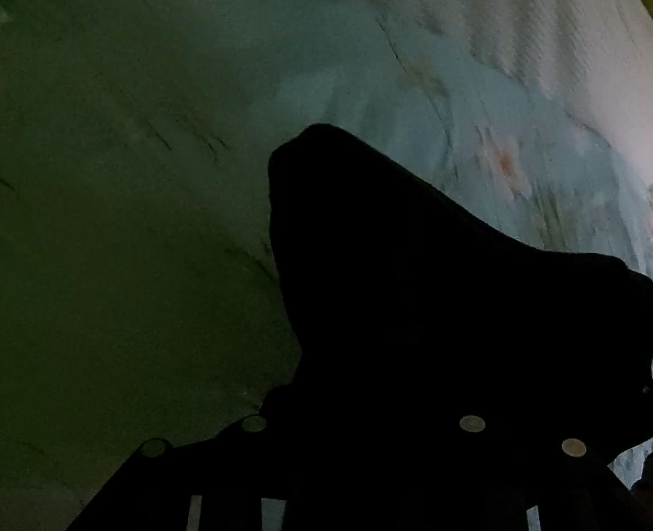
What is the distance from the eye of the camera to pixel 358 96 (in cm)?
28.0

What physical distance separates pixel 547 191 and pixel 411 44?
0.856ft

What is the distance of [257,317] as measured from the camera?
20.4 centimetres

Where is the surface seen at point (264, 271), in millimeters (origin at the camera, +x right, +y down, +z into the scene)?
(-39, 4, 216)

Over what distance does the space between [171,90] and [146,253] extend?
0.13 meters

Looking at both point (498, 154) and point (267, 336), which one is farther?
point (498, 154)

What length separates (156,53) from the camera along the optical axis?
0.23 metres

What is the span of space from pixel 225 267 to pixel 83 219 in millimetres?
105

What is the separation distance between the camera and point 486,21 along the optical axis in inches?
12.54

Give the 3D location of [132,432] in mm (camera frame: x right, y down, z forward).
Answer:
(-110, 91, 152)

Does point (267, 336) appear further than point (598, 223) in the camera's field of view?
No

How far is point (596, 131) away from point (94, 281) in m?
0.82

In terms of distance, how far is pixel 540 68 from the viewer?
15.01 inches

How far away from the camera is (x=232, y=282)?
0.21 meters

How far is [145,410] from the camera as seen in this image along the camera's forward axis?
0.16 metres

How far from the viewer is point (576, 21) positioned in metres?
0.30

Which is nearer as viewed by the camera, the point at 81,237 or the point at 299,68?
the point at 81,237
